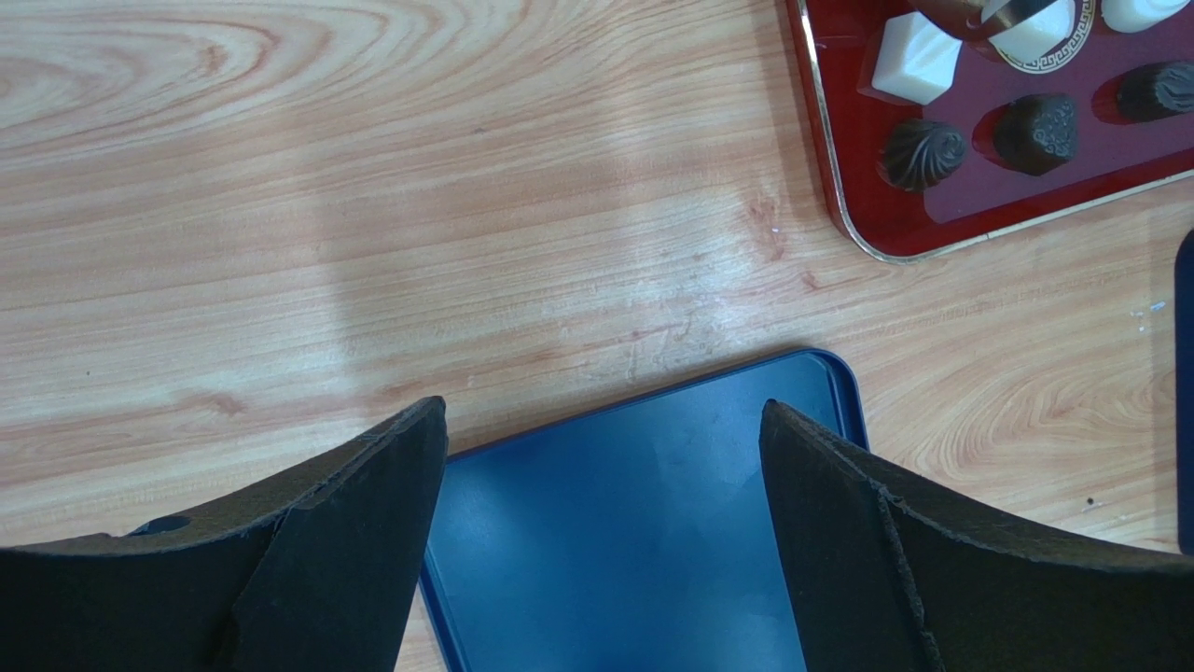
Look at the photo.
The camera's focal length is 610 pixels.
For the dark swirl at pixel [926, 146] to get to the navy tray at pixel [603, 558], it must be dragged across the image to the left.
In this shot, the vertical image direction of the dark swirl with respect to the navy tray at pixel [603, 558] is up.
